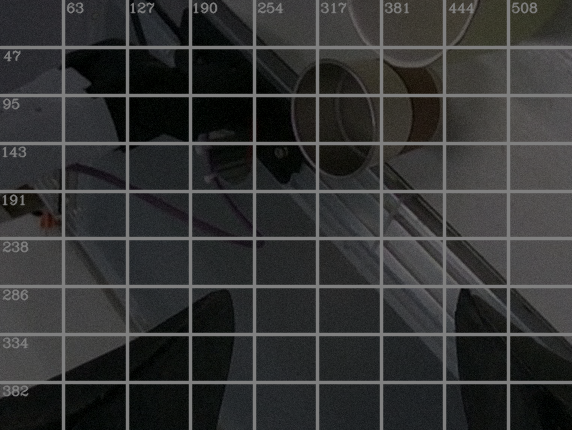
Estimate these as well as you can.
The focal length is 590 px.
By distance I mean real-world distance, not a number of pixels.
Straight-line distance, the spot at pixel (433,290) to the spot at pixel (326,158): 143 mm.
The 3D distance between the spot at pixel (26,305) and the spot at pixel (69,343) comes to 236 mm.
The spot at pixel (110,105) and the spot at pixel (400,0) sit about 246 mm from each other.
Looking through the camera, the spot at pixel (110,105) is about 466 mm away.
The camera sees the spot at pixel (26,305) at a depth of 2563 mm.
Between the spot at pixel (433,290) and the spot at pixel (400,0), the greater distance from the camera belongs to the spot at pixel (433,290).
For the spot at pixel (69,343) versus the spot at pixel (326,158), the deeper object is the spot at pixel (69,343).
